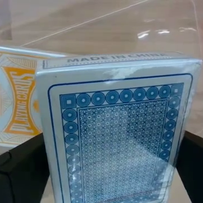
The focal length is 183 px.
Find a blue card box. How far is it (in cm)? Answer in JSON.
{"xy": [116, 129], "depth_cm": 7.8}
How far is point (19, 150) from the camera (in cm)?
7.6
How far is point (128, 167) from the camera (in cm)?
8.8
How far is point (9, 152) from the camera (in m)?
0.074
